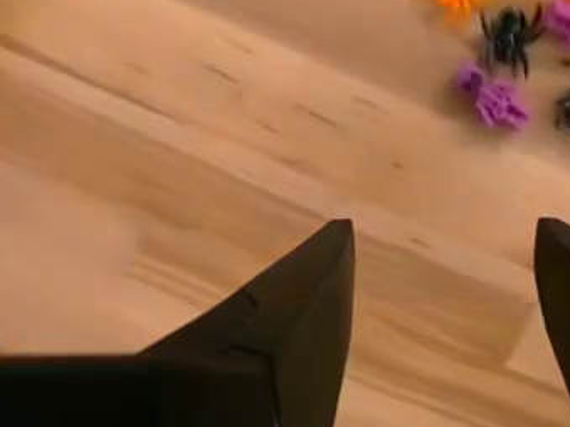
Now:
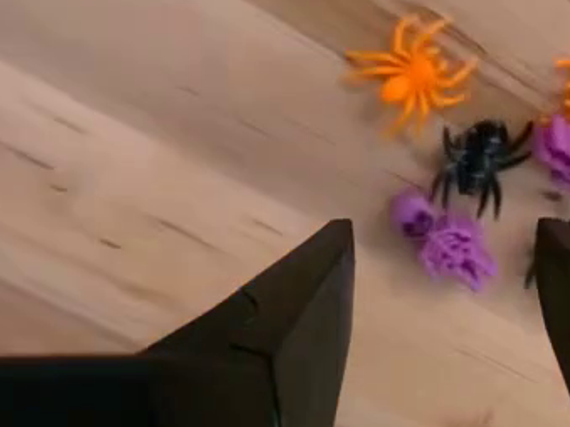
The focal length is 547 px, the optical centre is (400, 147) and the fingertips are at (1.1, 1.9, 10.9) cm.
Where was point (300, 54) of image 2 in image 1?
out of view
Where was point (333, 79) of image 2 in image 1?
out of view
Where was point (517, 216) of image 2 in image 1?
[541, 76]
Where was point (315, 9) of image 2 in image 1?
out of view
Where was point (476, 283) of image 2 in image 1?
[519, 123]
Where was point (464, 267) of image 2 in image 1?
[509, 111]
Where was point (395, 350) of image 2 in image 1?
[467, 192]
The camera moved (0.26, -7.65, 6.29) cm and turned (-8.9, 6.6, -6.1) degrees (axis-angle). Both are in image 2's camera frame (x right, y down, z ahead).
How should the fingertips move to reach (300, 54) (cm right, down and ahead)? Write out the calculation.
Same point in image 1: out of view, so can't triangulate
Estimated depth ≈ 13.9 cm
Right of the camera = (x - centre x) · depth / focal length = (300 - 400) · 13.9 / 547 = -2.5 cm
Down from the camera = (y - centre y) · depth / focal length = (54 - 147) · 13.9 / 547 = -2.4 cm
Offset = (right, down, depth) - fingertips = (-2.5, -2.4, 13.9) - (1.1, 1.9, 10.9) = (-3.6, -4.3, 3.0) cm
Is that point where the fingertips would close? no
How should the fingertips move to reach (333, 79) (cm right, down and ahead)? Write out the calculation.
Same point in image 1: out of view, so can't triangulate
Estimated depth ≈ 14.2 cm
Right of the camera = (x - centre x) · depth / focal length = (333 - 400) · 14.2 / 547 = -1.7 cm
Down from the camera = (y - centre y) · depth / focal length = (79 - 147) · 14.2 / 547 = -1.8 cm
Offset = (right, down, depth) - fingertips = (-1.7, -1.8, 14.2) - (1.1, 1.9, 10.9) = (-2.8, -3.7, 3.3) cm
Is that point where the fingertips would close? no
